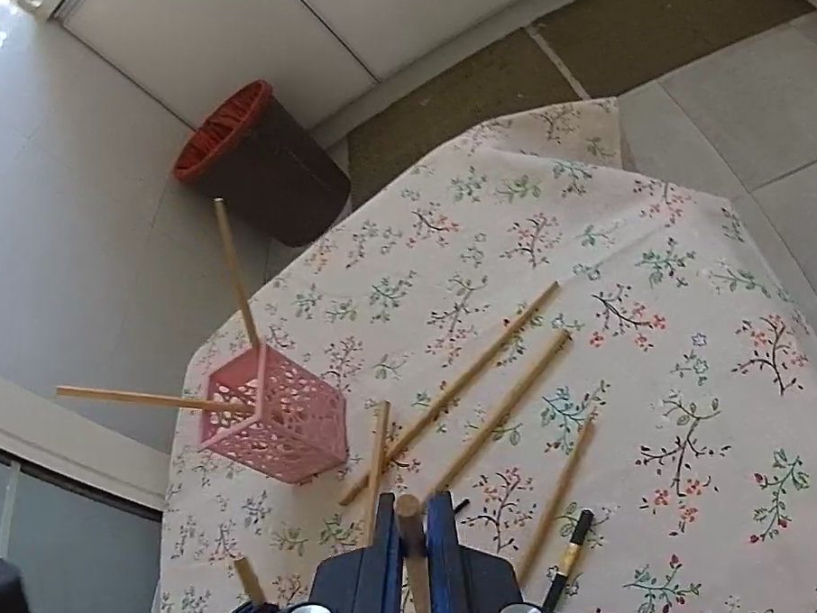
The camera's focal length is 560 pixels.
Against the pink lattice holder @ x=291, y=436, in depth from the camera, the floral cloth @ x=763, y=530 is closer.
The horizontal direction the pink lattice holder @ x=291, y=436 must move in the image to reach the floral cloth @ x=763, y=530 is right.
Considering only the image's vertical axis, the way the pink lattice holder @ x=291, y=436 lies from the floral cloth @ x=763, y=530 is up.
